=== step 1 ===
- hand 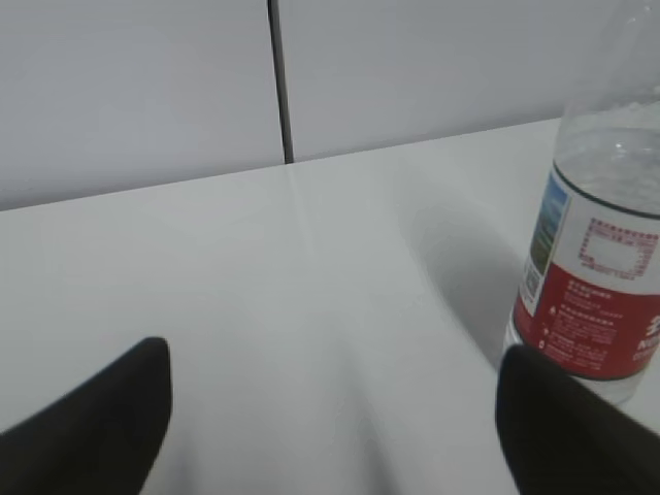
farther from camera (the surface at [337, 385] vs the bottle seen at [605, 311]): surface at [337, 385]
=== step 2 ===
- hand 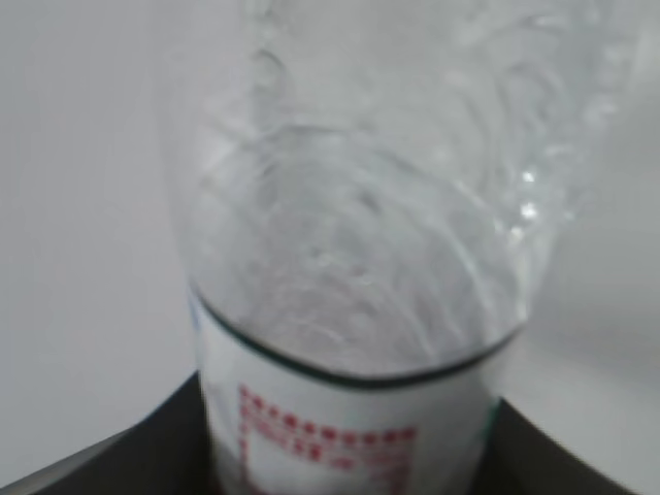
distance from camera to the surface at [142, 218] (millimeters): 288
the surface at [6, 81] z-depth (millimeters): 259
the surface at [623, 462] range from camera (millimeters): 235
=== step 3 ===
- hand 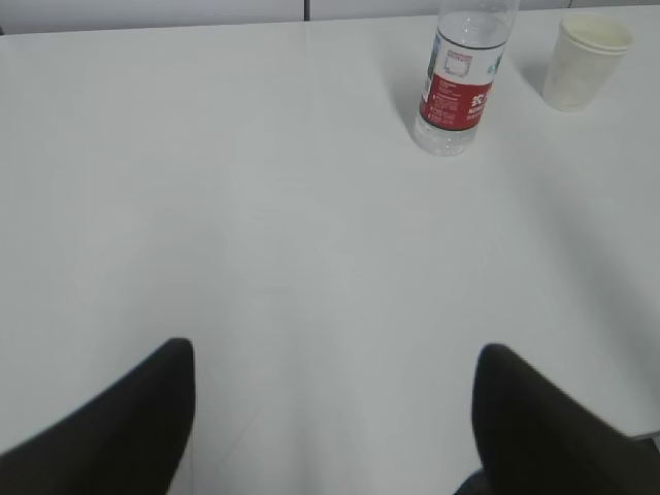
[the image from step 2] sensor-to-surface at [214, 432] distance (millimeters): 86
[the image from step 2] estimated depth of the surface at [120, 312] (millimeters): 283
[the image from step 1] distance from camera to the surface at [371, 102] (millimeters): 451
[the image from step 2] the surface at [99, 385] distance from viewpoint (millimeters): 279
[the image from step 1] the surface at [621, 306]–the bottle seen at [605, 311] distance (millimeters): 6
